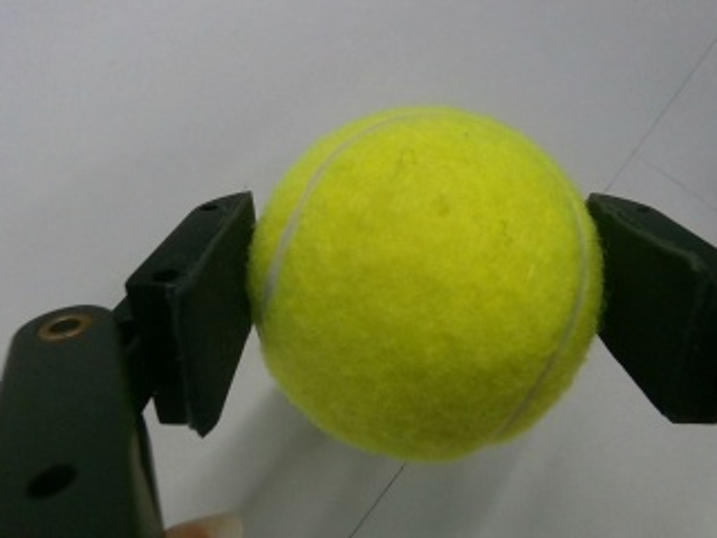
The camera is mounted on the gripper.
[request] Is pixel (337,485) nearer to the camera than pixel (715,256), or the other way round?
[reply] Pixel (715,256).
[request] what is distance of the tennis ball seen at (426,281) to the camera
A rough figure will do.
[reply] 3 inches.
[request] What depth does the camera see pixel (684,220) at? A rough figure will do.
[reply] 8 inches.
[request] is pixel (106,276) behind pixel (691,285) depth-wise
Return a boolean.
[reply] True
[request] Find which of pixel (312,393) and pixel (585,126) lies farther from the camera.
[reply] Pixel (585,126).
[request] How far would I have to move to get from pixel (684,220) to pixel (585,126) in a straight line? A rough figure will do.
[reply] 2 inches.
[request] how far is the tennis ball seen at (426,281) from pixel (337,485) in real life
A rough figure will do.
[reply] 3 inches.
